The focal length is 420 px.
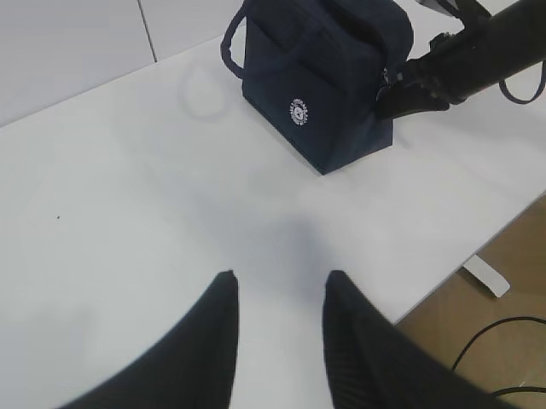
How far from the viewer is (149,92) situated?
67.1 cm

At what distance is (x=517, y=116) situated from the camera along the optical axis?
24.09 inches

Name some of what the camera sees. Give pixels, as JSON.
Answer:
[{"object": "cable", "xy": [503, 320]}]

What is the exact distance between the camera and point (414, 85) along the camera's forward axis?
17.03 inches

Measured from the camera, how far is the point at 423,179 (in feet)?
1.79

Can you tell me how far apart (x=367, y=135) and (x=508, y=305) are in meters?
0.95

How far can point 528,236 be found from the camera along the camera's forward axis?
132.3 cm

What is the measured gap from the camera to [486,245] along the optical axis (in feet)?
1.63

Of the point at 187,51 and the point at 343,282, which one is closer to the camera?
the point at 343,282

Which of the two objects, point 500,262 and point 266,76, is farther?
point 500,262

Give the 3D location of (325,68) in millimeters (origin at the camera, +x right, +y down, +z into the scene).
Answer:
(56, -132, 453)

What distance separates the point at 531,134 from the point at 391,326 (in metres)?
0.61

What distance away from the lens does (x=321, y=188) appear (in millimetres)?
544

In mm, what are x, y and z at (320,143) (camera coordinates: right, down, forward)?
(59, -59, 527)

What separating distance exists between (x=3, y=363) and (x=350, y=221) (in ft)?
1.30

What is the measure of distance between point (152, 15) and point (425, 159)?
46.6cm

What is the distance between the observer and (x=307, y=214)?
20.46 inches

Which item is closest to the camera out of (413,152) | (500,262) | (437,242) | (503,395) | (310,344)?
(310,344)
